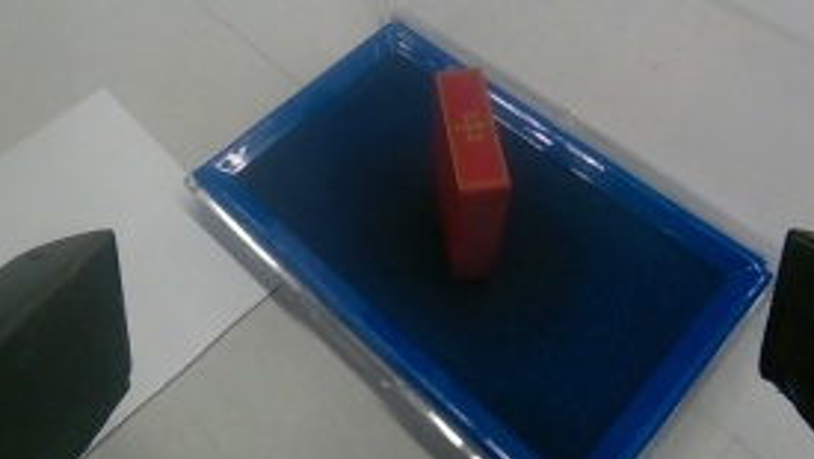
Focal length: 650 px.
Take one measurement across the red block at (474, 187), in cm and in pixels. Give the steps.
Actual span ≈ 4.8 cm
Edge pixels: (459, 73), (486, 275)
Apparent span = √((486 − 459)² + (275 − 73)²) = 204 px
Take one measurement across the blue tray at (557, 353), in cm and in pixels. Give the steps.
Actual span ≈ 13.1 cm
Edge pixels: (282, 107), (677, 404)
Apparent span = √((677 − 282)² + (404 − 107)²) = 494 px
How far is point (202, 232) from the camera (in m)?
0.192
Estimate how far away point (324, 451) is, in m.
0.158
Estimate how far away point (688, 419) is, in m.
0.157
